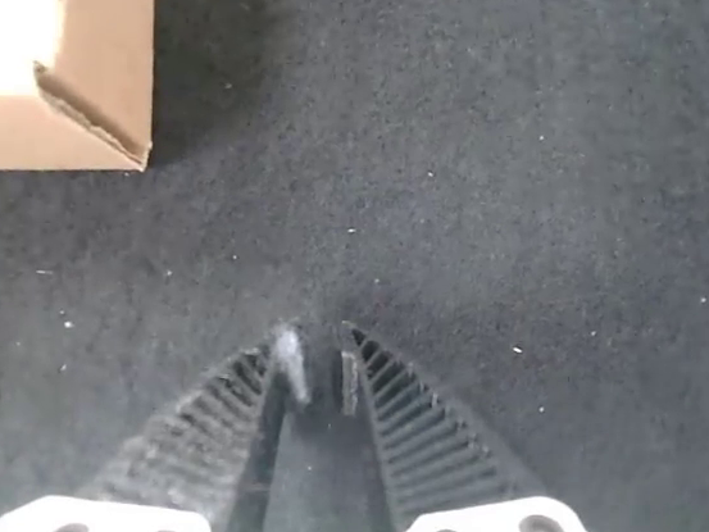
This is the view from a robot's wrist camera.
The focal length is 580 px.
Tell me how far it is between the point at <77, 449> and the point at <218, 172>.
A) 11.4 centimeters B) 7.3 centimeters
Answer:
B)
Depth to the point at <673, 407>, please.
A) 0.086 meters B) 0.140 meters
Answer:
B)
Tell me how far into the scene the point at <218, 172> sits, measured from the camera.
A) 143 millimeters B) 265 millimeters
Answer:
A)
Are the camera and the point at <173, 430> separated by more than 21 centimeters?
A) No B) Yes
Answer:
A)
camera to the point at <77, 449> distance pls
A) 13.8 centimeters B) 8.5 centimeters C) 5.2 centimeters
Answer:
A)
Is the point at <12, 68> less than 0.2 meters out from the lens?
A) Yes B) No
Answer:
A)
